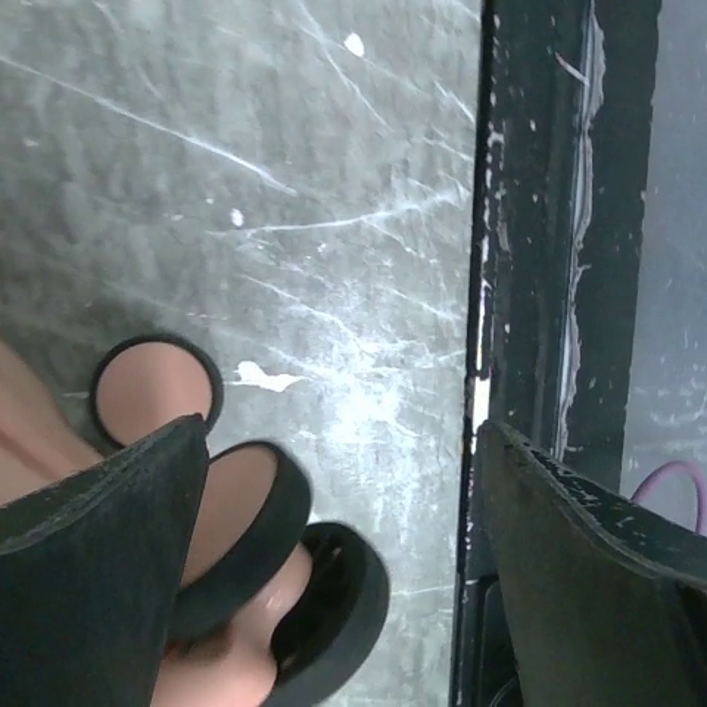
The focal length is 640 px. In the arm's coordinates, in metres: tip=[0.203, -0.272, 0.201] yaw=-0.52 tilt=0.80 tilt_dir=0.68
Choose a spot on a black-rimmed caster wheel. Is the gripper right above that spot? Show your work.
Black-rimmed caster wheel: at (158, 383)
Spot straight below the gripper: (225, 338)
Error right in the image: about -0.034 m
Error up in the image: about -0.019 m
Image right, in the arm's axes = (cos(yaw), sin(yaw)) = (cos(-0.52), sin(-0.52)) = (0.868, -0.497)
Image up, in the arm's axes = (-sin(yaw), cos(yaw)) = (0.497, 0.868)
Move = error right * image right + error up * image up = -0.034 * (0.868, -0.497) + (-0.019) * (0.497, 0.868) = (-0.039, 0.000) m
New position = tip + move = (0.203, -0.272) + (-0.039, 0.000) = (0.164, -0.272) m
Distance to move = sqrt((-0.039)^2 + 0.000^2) = 0.039 m
Lined up (within 0.02 m)? 0.039 >= 0.02, so no
